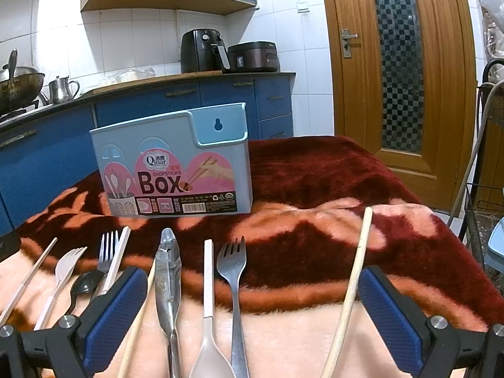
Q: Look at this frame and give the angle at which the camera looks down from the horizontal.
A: 24°
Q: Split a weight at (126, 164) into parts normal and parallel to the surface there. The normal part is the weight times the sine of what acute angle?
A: 6°
